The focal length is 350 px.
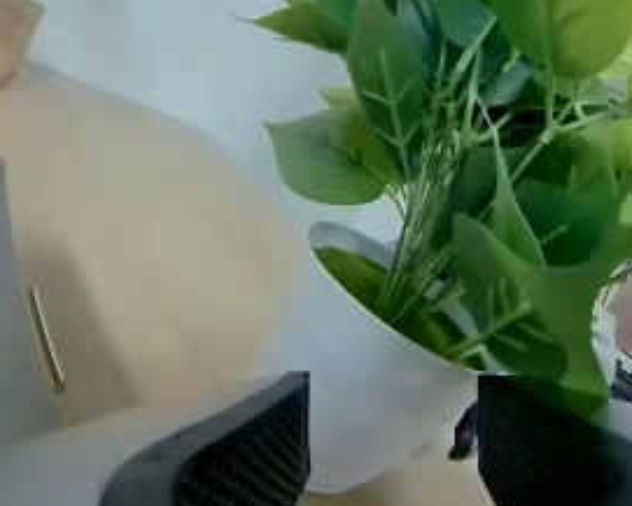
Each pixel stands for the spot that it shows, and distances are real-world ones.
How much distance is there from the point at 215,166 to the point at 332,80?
1.527 feet

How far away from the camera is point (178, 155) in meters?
0.462

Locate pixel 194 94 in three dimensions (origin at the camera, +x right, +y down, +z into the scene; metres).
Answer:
(-0.234, -0.288, 0.617)

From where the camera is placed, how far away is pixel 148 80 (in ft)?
1.773

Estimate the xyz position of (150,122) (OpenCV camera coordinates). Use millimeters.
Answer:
(-256, -191, 504)

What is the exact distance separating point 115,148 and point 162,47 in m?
0.278

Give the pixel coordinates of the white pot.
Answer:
(367, 383)

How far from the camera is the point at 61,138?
0.981 feet

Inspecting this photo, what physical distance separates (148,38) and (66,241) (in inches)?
17.96

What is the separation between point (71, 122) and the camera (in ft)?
1.111

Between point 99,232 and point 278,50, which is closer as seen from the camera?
point 99,232

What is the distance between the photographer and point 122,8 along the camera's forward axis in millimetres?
436

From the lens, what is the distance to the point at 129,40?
0.476m

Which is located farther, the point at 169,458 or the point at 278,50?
the point at 278,50

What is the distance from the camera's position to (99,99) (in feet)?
1.480

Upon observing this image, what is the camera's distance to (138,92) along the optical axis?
0.544 m

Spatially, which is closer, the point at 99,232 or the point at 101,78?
the point at 99,232

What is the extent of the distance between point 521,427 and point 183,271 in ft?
0.777
